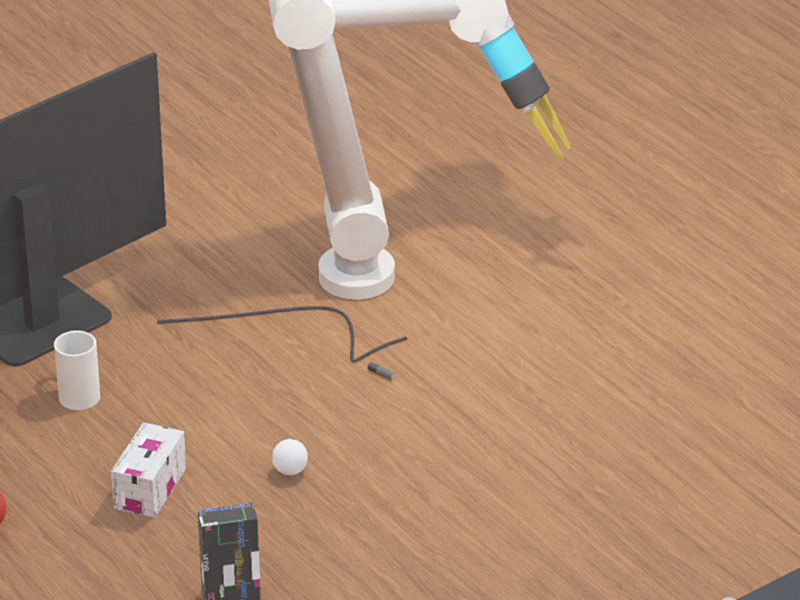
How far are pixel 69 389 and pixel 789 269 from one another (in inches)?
50.77

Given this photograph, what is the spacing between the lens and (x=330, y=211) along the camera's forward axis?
16.746ft

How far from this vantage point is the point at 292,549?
4.617m

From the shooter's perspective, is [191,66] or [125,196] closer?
[125,196]

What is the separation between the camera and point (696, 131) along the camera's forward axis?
5.587 m

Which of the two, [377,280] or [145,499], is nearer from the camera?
[145,499]

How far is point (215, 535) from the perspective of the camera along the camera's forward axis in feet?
14.523

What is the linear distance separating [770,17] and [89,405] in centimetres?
177.6

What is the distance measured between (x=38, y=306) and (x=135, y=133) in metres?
0.336

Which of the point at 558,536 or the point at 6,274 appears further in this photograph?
the point at 6,274

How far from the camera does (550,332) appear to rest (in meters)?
5.074

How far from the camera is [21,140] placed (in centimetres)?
487.7

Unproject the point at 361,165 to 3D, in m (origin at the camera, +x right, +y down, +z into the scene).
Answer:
(-0.065, -0.228, 5.038)

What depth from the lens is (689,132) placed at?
219.85 inches

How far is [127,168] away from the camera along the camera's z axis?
507.7cm

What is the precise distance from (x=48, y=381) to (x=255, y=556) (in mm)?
667

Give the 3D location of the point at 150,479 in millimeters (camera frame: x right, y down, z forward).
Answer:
(-389, 280, 4634)
